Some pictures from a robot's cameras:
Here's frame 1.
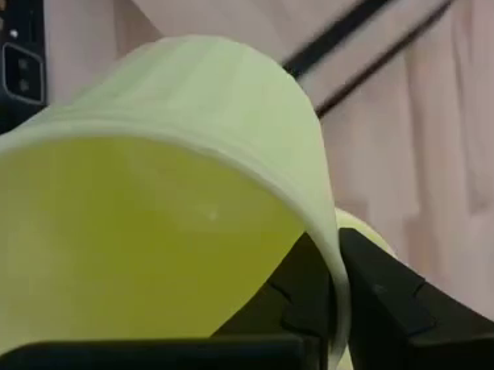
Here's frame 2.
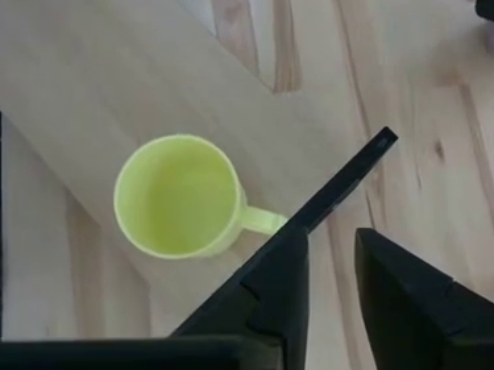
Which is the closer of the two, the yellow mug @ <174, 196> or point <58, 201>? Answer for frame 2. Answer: yellow mug @ <174, 196>
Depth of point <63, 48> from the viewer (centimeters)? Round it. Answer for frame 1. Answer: 40
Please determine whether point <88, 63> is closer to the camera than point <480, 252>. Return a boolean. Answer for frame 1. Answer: False
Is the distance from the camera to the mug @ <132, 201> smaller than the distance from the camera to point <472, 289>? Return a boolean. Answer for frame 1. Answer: True
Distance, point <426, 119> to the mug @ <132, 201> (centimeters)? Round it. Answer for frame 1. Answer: 29
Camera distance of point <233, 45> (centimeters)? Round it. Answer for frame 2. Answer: 47
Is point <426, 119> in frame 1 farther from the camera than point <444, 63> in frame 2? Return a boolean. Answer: False
